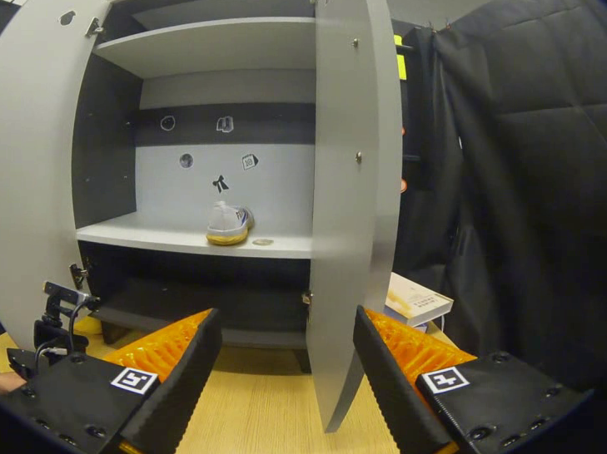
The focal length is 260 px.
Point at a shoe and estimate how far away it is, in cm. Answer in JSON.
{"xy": [230, 226], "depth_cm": 41.3}
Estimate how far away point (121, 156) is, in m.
0.568
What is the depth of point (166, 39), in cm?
39.3
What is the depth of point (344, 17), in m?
0.188
